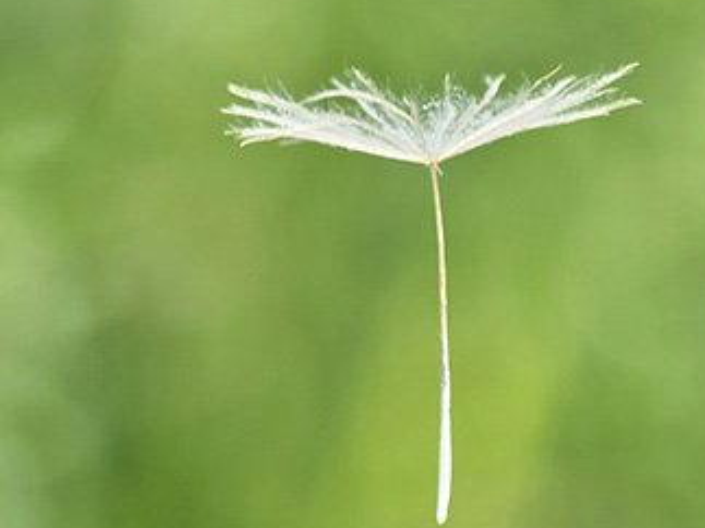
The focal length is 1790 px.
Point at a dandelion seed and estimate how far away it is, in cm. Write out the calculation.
Position in the image: (422, 147)
Endpoints: (225, 108), (636, 103)
Apparent size = √((636 − 225)² + (108 − 103)²) = 411 px
Physical size ≈ 2.2 cm
Depth = focal length × physical size / apparent size = 1790 × 2.2 / 411 = 9.6 cm
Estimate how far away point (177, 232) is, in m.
0.110
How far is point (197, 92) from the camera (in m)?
0.110
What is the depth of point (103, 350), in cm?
11.0
